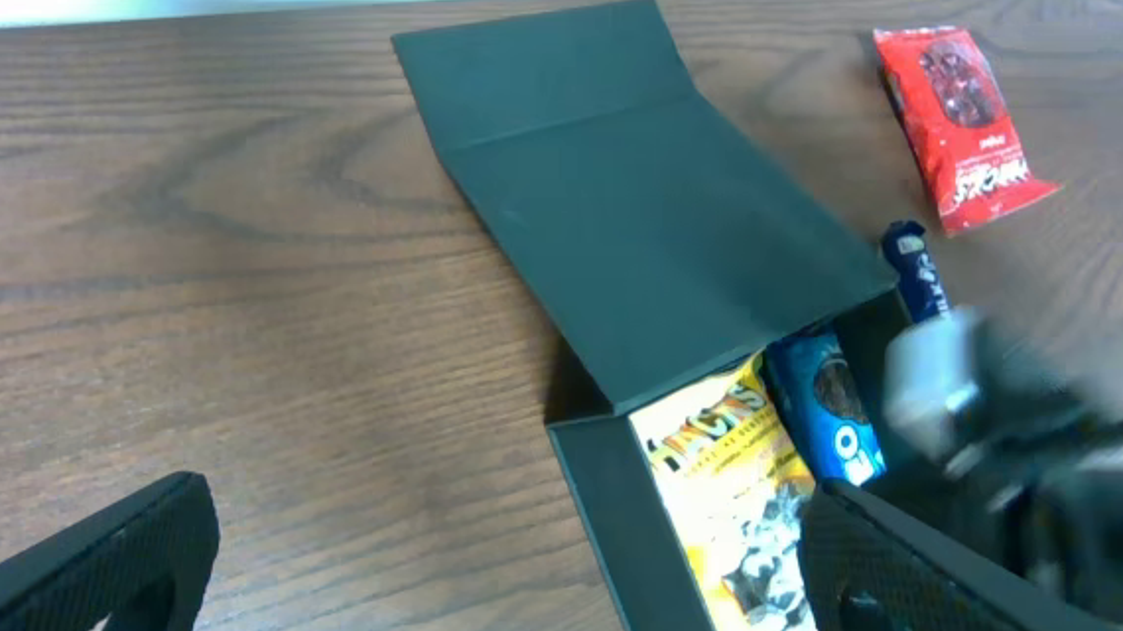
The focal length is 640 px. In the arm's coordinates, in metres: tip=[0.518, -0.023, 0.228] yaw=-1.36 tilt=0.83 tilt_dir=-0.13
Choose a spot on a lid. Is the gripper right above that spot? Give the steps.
Lid: pixel (680, 255)
Spot straight below the gripper: (334, 493)
Gap right in the image ≈ 0.163 m
Gap up in the image ≈ 0.123 m
Image right, in the arm's axes = (cos(yaw), sin(yaw)) = (cos(-1.36), sin(-1.36)) = (0.209, -0.978)
Image up, in the arm's axes = (-sin(yaw), cos(yaw)) = (0.978, 0.209)
Move = gap right · image right + gap up · image up = 0.163 · (0.209, -0.978) + 0.123 · (0.978, 0.209) = (0.154, -0.134) m
Target = tip + move = (0.518, -0.023) + (0.154, -0.134) = (0.672, -0.157) m
Length of the move = √(0.154² + (-0.134)²) = 0.204 m
Lined up (within 0.02 m)? 0.204 ≥ 0.02, so no
